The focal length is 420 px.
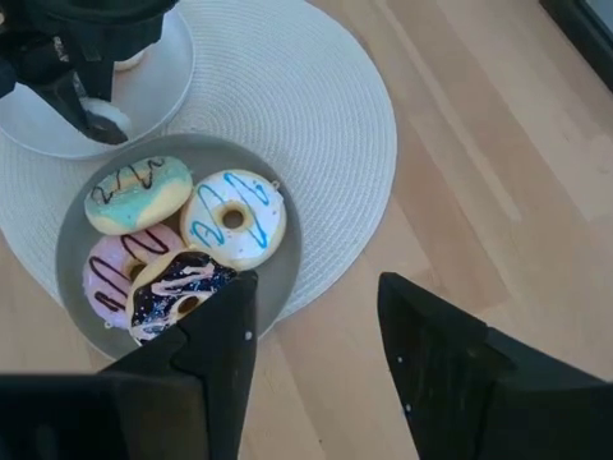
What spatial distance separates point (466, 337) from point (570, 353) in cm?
32.7

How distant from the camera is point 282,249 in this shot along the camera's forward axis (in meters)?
0.336

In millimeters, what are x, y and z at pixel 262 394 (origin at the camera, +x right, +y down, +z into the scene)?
(-34, 124, 312)

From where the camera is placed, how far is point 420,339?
0.082 m

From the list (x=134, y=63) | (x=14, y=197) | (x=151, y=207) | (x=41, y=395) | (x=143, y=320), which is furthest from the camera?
(x=134, y=63)

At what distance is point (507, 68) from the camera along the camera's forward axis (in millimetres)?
422

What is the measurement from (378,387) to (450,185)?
7.29 inches

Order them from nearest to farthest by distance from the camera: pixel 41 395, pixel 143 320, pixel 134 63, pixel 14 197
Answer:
pixel 41 395 < pixel 143 320 < pixel 14 197 < pixel 134 63

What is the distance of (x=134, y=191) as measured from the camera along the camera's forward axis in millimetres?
296

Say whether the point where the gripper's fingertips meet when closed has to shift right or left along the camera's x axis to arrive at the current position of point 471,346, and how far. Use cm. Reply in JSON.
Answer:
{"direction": "right", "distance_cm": 2.3}

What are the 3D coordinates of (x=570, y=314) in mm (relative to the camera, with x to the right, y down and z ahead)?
(213, 69, 345)

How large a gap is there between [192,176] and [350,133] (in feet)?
0.494

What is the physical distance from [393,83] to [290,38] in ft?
0.377

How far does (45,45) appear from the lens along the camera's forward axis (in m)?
0.253

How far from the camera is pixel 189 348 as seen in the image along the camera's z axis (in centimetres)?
6.5

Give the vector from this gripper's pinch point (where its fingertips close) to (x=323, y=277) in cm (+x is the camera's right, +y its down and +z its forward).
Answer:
(1.0, 2.1, 23.4)

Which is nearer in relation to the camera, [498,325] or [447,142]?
[498,325]

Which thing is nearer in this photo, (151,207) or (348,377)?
(151,207)

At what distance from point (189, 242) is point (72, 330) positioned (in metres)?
0.119

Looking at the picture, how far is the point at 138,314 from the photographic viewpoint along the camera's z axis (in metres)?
0.265

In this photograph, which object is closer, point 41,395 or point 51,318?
point 41,395

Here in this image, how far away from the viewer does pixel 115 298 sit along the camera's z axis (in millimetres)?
300

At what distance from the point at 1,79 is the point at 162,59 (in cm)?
19.6

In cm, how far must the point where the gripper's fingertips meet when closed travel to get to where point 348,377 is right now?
23.2

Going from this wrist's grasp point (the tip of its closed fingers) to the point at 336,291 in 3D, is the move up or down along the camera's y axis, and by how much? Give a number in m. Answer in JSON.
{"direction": "down", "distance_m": 0.032}

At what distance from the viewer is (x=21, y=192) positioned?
35.0 cm

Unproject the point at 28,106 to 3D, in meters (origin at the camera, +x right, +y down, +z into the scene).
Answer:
(-0.261, -0.116, 0.370)
